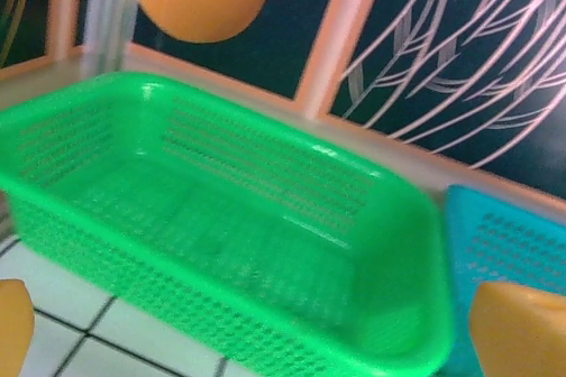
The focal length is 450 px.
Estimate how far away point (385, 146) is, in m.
0.518
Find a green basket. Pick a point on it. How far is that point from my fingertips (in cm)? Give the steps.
Where the fingertips would meet: pixel (250, 303), depth ≈ 9.4 cm
Green basket: pixel (224, 229), depth ≈ 45.7 cm
Ahead = object depth - fingertip depth = 45.7 - 9.4 = 36.3 cm
Right of the fingertips ≈ -2.2 cm
Down from the fingertips ≈ 5.6 cm
Straight-line distance = √(ahead² + right² + down²) = √(36.3² + (-2.2)² + 5.6²) = 36.8 cm
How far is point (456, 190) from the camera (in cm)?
45.4
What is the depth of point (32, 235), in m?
0.350
